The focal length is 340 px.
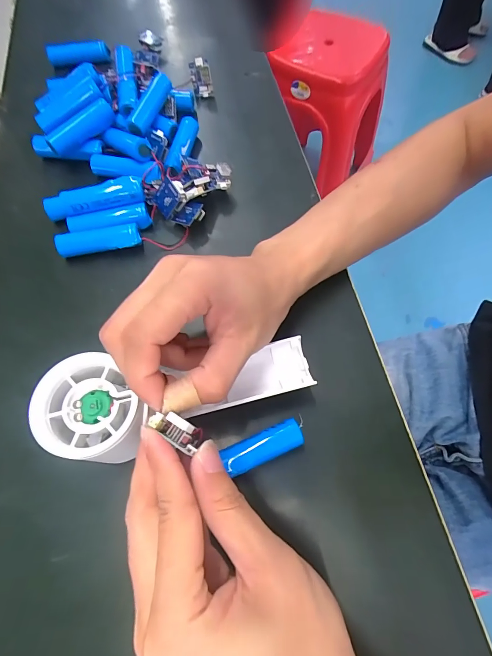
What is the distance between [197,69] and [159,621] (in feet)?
1.46

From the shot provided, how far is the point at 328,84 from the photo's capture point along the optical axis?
2.865 feet

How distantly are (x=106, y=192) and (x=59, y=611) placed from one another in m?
0.29

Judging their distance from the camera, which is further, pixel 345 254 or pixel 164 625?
pixel 345 254

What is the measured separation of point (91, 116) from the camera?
314 mm

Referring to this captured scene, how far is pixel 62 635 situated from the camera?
7.40 inches

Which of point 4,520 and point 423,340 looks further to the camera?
point 423,340

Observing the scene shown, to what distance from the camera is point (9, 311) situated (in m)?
0.28

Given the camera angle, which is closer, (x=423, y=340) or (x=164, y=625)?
(x=164, y=625)

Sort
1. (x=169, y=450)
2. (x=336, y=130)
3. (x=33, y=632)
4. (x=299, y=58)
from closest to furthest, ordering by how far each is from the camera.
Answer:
(x=169, y=450) → (x=33, y=632) → (x=299, y=58) → (x=336, y=130)

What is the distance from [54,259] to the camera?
0.972 feet

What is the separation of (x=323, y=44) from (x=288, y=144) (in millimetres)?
796

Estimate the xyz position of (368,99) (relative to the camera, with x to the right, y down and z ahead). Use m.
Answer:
(0.339, -0.629, 0.957)

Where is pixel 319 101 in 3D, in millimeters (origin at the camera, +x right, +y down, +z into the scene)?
(192, -588, 906)

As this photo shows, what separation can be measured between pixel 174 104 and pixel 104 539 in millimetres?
383

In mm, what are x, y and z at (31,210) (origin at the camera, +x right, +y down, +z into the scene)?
(-201, -109, 324)

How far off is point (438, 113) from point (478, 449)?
2.49m

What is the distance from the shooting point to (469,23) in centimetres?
152.8

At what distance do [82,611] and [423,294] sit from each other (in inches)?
42.41

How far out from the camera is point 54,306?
28.0 cm

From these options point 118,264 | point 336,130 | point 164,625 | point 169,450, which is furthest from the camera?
point 336,130

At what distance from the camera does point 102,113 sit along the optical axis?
1.049 ft

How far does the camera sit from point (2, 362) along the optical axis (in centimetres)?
25.7
